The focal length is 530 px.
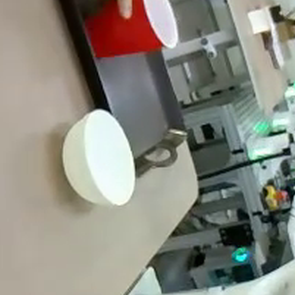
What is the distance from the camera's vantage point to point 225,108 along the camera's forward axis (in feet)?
9.22

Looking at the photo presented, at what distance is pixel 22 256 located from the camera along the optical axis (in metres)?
0.59

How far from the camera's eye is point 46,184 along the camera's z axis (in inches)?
26.55

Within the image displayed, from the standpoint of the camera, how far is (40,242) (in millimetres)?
627

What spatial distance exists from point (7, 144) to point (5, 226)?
3.95 inches

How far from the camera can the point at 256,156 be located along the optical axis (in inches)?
110.05

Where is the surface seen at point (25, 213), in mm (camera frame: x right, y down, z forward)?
(-144, 77, 616)

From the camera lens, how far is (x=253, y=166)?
9.120ft

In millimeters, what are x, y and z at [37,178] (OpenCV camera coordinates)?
(-138, 37, 656)

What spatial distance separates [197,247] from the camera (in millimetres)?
3176

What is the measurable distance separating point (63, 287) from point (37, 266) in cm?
5.9

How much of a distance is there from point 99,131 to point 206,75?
114.06 inches

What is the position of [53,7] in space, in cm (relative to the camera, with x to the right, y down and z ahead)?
(-14.1, -21.5, 78.9)

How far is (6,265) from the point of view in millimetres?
557

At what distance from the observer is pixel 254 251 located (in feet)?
9.93
